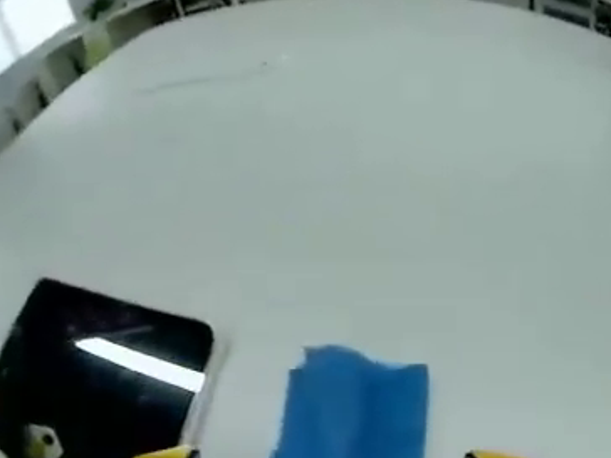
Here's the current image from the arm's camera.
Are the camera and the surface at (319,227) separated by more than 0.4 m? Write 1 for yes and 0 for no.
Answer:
0
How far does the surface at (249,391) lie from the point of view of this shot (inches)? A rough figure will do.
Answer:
Roughly 7 in from the viewpoint.
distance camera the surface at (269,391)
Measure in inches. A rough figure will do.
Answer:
Estimated at 7 in.
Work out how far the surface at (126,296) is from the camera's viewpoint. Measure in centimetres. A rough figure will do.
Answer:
Its depth is about 24 cm.
